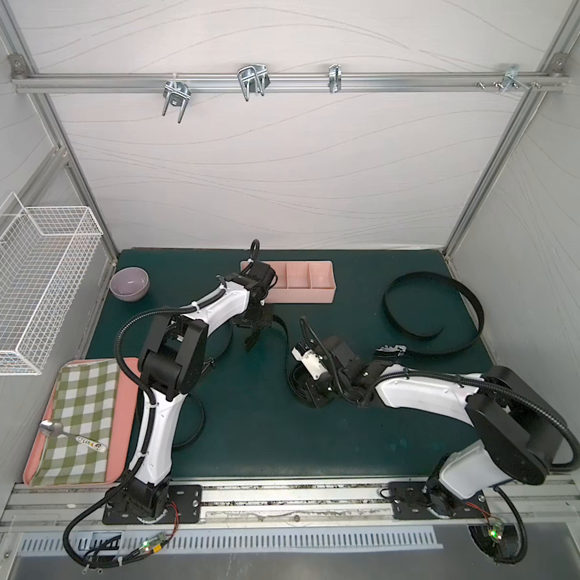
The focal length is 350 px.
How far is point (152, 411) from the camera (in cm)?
60.0
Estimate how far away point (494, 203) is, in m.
1.051
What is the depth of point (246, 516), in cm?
74.2
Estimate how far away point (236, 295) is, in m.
0.714
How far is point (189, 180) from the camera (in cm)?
105.5
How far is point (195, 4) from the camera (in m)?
0.732
